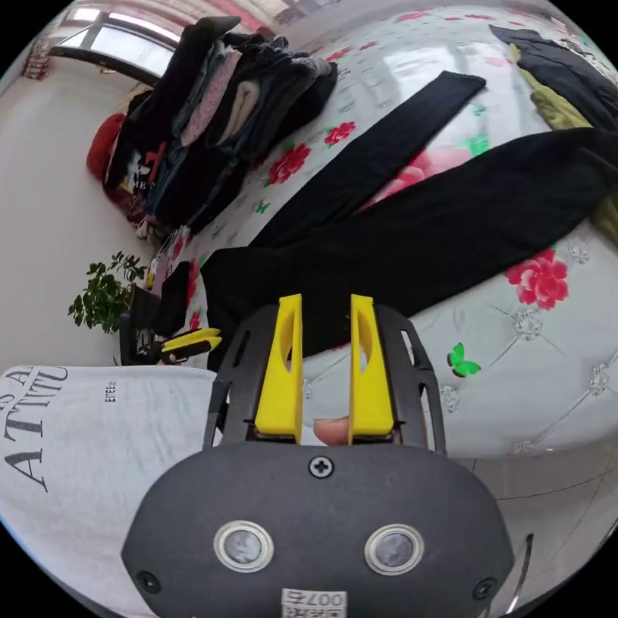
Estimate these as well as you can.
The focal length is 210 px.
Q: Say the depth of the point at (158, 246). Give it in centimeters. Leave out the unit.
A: 107.7
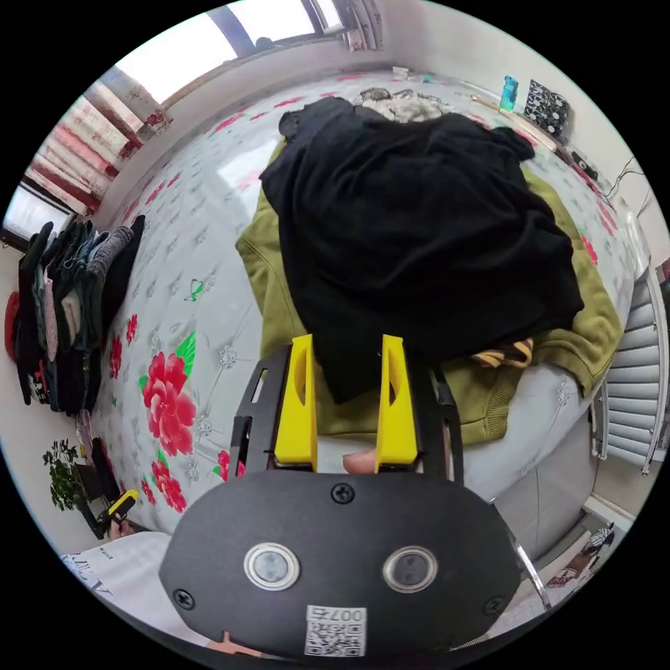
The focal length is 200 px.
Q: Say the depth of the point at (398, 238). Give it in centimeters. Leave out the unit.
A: 16.8
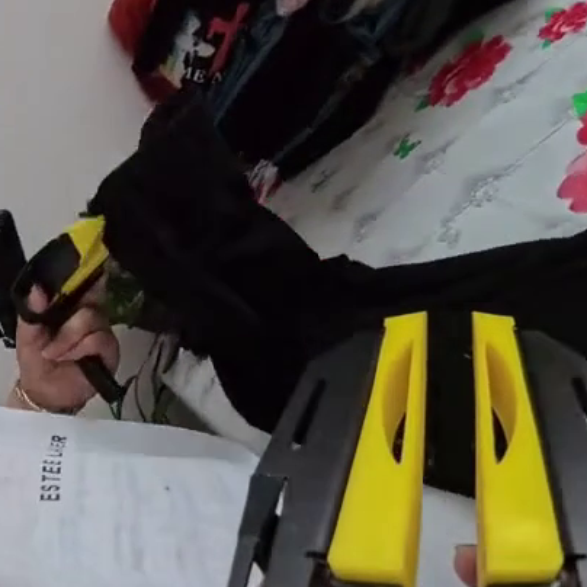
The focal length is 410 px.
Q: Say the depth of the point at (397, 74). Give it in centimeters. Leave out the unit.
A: 65.1
